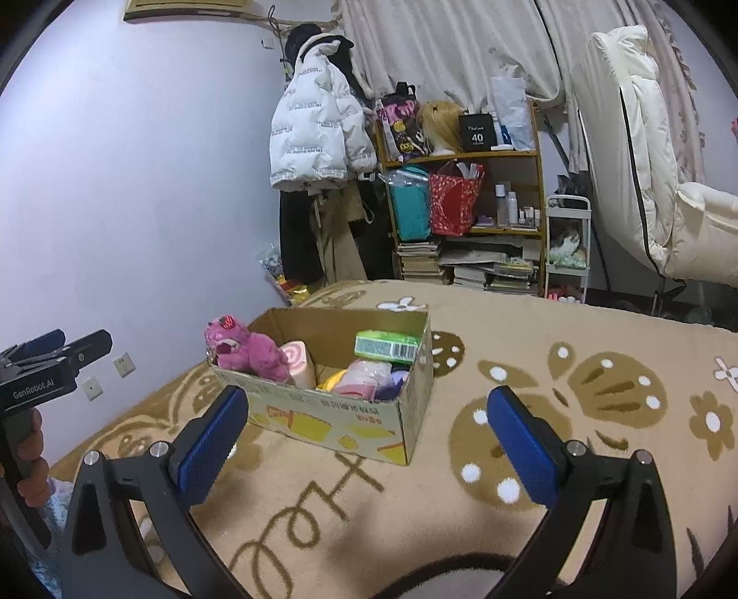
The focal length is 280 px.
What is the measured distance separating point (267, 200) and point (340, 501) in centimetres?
141.4

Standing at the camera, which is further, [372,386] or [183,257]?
[183,257]

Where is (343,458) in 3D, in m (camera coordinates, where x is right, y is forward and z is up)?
(-0.028, 0.292, -0.175)

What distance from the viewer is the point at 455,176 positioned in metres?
0.98

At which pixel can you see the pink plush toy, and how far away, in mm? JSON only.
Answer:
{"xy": [251, 350], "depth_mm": 314}

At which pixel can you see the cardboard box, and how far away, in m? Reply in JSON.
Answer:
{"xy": [369, 420], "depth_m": 0.244}

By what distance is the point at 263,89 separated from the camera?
1.16 metres

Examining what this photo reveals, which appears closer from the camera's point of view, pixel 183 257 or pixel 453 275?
pixel 183 257

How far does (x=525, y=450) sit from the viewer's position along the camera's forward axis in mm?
71

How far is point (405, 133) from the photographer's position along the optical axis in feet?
3.45

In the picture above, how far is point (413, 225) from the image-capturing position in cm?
119.7

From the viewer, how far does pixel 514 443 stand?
0.08 meters

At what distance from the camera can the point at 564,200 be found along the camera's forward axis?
844 millimetres

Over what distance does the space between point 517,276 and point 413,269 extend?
484 millimetres

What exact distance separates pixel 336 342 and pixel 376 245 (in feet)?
3.44

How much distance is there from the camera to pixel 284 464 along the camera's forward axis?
290 millimetres

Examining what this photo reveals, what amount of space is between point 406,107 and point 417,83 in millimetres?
233

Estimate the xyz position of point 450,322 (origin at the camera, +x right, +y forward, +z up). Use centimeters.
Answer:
(15.0, 50.2, -3.1)

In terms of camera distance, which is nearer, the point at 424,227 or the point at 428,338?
the point at 428,338

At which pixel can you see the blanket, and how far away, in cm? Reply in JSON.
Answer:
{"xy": [577, 332], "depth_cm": 39.5}
